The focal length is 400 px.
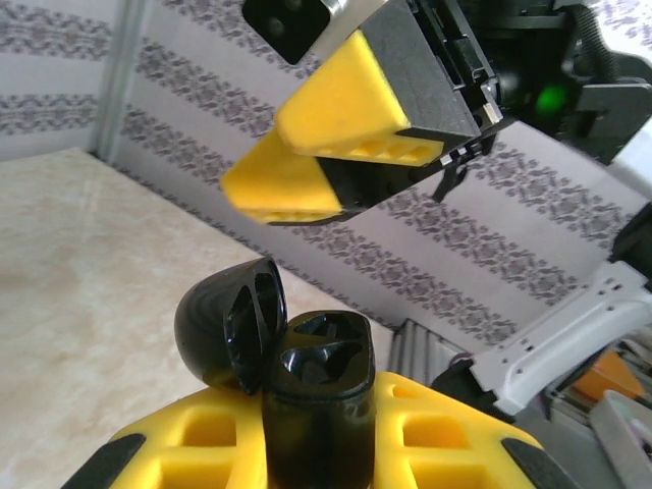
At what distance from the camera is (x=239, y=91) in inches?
28.90

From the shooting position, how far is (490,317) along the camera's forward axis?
767 millimetres

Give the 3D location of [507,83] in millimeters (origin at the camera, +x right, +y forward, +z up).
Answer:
(108, 228, 95)

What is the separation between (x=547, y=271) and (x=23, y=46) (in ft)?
3.025

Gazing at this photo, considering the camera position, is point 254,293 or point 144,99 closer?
point 254,293

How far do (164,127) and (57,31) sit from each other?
0.226 m

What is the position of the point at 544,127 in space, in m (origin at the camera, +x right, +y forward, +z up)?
(0.141, 0.248, 0.075)

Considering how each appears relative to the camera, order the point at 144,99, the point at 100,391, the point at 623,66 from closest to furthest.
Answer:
1. the point at 623,66
2. the point at 100,391
3. the point at 144,99

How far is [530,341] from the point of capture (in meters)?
0.431

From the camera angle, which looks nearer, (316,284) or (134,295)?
(134,295)

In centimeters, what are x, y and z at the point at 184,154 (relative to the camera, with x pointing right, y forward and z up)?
(-27.2, 80.8, 18.9)

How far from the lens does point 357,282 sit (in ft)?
2.664

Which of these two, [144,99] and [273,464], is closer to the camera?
[273,464]

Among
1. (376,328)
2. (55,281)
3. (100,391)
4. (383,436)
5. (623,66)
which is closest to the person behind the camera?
(383,436)

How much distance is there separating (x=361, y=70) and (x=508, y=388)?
1.351 ft

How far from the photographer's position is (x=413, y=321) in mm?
810

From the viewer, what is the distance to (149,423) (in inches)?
2.59

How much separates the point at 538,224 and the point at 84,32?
0.840 meters

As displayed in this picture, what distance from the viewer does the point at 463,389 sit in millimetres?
454

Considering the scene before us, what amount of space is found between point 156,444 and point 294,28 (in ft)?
0.653

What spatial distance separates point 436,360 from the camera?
734 mm

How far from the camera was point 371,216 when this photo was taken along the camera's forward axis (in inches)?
29.70

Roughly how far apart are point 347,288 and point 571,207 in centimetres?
42.3
